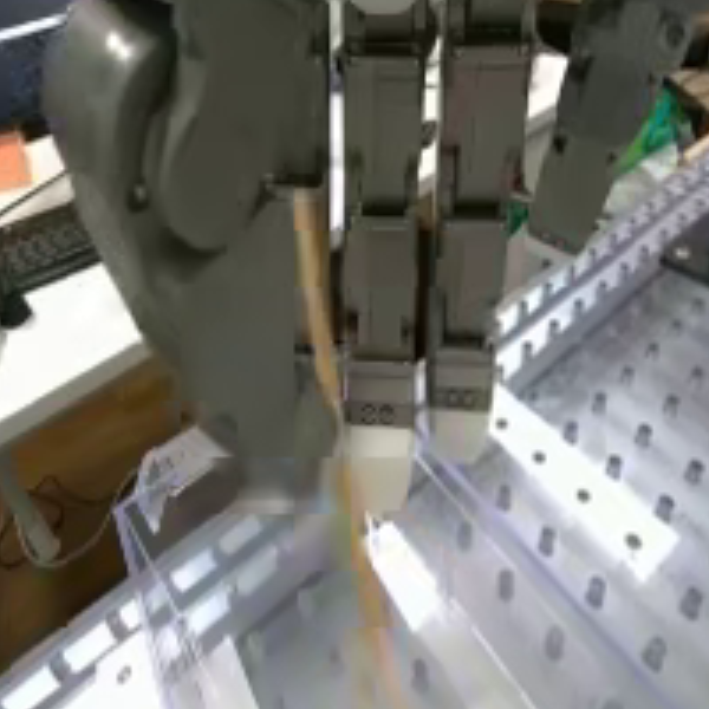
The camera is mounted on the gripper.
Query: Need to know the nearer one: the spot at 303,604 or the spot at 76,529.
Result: the spot at 303,604
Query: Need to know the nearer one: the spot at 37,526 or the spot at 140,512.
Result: the spot at 140,512
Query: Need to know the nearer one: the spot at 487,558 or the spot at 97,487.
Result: the spot at 487,558
